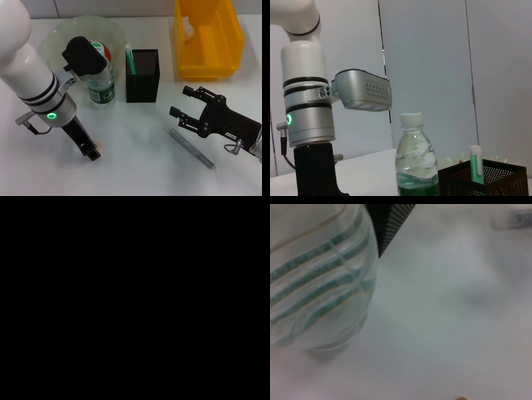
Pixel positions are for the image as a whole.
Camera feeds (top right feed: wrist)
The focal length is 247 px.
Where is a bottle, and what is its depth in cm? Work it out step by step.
Pixel: (413, 163)
Edge pixels: (396, 155), (434, 153)
Size in the image = sqrt((434 - 396)^2 + (155 - 153)^2) = 38 px
True size: about 5.4 cm
Distance = focal length * true size / size in the image = 247 * 5.4 / 38 = 35.1 cm
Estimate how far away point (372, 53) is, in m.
0.940
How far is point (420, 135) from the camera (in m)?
0.340
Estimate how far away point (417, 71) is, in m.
0.812
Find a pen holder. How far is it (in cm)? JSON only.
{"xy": [484, 179], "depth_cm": 32.6}
